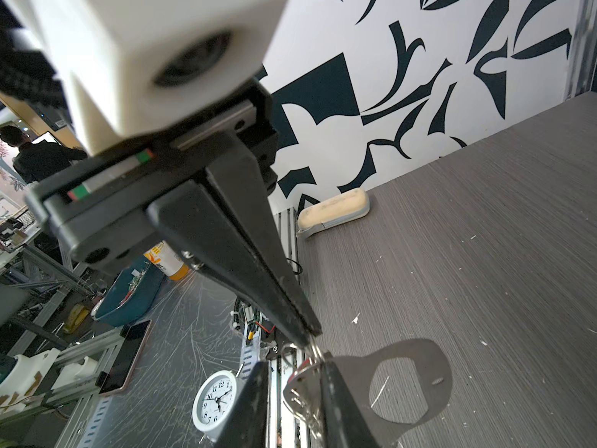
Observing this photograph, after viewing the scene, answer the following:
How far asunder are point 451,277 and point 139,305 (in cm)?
75.7

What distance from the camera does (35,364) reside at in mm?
687

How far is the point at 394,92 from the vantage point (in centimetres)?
61.1

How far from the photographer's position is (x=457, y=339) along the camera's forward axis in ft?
1.174

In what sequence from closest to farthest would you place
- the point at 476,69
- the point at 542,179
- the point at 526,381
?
the point at 526,381
the point at 542,179
the point at 476,69

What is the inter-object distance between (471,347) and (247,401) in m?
0.383

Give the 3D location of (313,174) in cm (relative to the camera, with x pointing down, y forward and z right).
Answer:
(-13.1, 72.2, 3.9)

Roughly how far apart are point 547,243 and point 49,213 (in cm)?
55.4

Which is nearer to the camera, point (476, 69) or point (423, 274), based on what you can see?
point (423, 274)

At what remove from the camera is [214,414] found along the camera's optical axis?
15.28 inches

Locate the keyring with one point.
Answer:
(306, 394)

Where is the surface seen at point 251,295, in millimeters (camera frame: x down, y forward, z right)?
(26, 101, -19)

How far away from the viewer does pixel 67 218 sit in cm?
8.1

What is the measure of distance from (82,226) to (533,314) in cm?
47.1

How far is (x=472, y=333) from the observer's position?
355 millimetres

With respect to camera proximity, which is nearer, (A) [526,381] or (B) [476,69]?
(A) [526,381]

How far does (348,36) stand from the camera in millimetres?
544

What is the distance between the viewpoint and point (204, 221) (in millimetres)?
93
